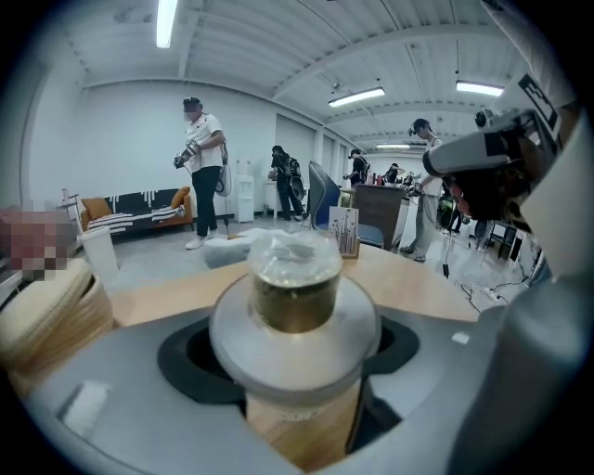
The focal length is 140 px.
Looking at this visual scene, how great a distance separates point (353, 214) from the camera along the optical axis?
0.405m

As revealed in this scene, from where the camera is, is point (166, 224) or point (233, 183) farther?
point (233, 183)

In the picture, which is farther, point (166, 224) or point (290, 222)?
point (290, 222)

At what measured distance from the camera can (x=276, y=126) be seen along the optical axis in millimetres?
2970

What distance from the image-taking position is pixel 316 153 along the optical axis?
399.8 centimetres

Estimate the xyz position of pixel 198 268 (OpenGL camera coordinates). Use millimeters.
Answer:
(-842, -288, -1054)

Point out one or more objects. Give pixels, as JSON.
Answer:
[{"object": "jar", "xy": [295, 288]}]

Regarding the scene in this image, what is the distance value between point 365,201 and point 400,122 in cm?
407.5

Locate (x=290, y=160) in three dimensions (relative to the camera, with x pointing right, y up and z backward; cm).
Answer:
(-11.0, 155.8, -267.2)

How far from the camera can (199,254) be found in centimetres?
128.3

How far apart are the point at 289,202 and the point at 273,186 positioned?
1.633 ft

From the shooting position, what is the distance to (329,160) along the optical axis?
14.756ft

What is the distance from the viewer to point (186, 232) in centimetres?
184.5

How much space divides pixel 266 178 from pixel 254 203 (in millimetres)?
674

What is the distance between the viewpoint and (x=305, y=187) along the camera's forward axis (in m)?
3.369

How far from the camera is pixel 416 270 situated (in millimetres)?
344

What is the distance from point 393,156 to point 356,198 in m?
5.524

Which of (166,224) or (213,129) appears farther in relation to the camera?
(166,224)
